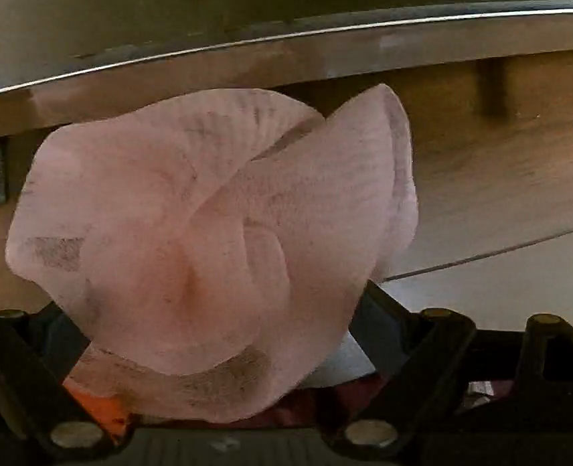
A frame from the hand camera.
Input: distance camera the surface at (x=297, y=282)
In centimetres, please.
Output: 12.5 cm.
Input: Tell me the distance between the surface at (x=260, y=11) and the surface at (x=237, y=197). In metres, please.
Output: 0.044 m.
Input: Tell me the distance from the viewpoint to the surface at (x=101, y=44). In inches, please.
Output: 3.8 in.
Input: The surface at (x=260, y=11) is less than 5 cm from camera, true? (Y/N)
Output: N.
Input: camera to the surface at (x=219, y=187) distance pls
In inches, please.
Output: 4.7 in.
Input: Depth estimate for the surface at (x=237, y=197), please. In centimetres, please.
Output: 12.0 cm.
